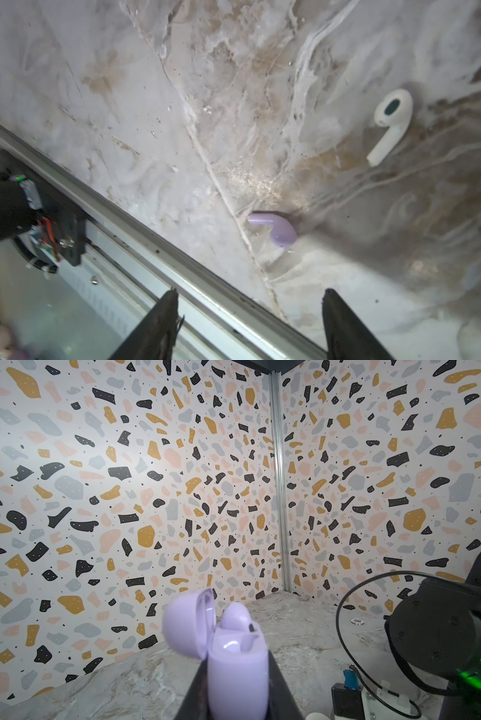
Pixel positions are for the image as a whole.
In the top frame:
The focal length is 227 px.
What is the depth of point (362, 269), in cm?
12.3
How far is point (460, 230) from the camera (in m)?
0.10
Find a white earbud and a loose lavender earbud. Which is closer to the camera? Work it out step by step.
White earbud: at (389, 123), depth ~ 9.5 cm
Loose lavender earbud: at (276, 229), depth ~ 13.7 cm
Depths: 9.5 < 13.7
Closer: white earbud
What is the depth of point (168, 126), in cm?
16.8
